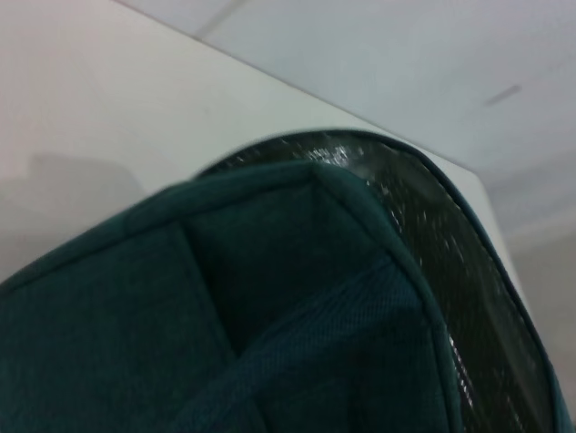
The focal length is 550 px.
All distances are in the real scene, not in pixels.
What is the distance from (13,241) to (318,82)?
35.3cm

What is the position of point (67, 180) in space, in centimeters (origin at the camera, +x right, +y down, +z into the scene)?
(-12.5, -2.0, 31.7)

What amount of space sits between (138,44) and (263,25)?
10.4 centimetres

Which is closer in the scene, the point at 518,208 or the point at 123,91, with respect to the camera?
the point at 123,91

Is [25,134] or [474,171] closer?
[25,134]

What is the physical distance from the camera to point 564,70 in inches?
24.87

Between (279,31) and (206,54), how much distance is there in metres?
0.064

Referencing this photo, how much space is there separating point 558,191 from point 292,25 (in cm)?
82.8

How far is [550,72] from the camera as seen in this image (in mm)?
630

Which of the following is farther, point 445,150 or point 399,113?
point 445,150

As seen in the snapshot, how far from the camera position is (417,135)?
2.360 feet

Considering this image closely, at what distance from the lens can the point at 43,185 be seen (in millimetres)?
304

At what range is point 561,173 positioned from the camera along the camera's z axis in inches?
38.72

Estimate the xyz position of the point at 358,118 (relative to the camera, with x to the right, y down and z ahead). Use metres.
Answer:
(0.082, -0.113, 0.642)

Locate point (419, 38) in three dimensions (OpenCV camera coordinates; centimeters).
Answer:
(12.0, -16.3, 51.5)

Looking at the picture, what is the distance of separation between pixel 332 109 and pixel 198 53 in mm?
190

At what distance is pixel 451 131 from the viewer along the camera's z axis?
0.728 metres

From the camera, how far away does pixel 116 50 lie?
38.8 cm

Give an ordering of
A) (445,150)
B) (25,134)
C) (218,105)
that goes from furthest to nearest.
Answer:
(445,150) > (218,105) > (25,134)

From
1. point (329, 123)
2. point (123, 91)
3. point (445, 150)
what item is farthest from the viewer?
point (445, 150)

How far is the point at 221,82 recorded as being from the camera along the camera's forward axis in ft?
1.535

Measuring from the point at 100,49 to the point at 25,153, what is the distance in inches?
4.29

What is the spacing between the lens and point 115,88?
0.373 m
